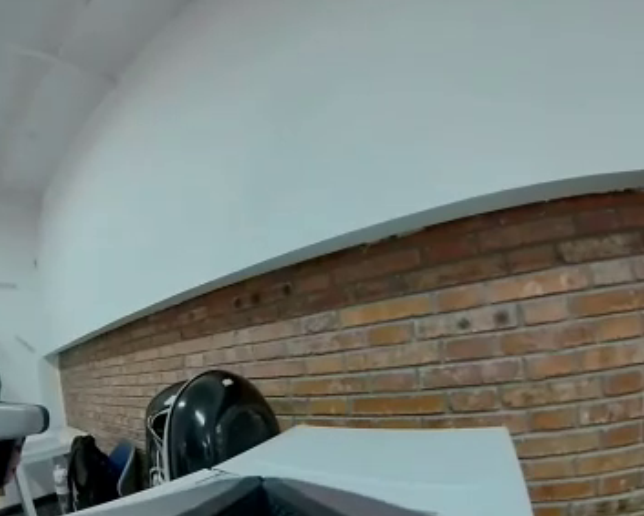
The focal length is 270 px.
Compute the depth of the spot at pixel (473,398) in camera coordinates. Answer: 53.1 centimetres
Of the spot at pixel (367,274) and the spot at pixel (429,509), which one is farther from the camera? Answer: the spot at pixel (367,274)
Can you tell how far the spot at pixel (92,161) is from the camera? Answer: 135.8 centimetres
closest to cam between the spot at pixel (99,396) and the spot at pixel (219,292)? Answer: the spot at pixel (219,292)
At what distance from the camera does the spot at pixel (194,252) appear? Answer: 79.1 centimetres
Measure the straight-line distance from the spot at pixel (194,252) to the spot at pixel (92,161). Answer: 128.6 centimetres
